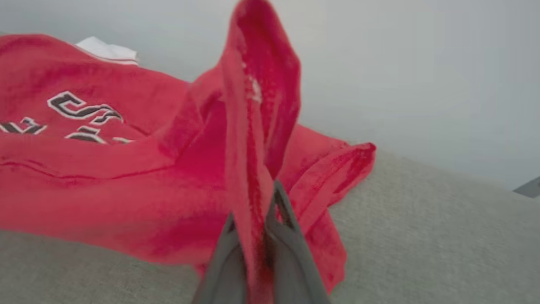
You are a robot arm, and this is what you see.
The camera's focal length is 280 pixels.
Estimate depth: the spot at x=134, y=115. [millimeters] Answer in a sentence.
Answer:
The depth of the spot at x=134, y=115 is 277 millimeters.
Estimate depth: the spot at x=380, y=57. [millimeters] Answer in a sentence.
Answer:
The depth of the spot at x=380, y=57 is 343 millimeters.
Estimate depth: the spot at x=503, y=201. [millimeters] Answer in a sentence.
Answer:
The depth of the spot at x=503, y=201 is 281 millimeters.
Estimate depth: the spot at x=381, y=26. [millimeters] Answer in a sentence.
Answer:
The depth of the spot at x=381, y=26 is 310 millimeters.
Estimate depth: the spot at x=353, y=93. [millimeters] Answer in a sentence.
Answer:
The depth of the spot at x=353, y=93 is 399 millimeters.
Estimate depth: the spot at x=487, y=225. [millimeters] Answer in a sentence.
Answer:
The depth of the spot at x=487, y=225 is 260 millimeters.
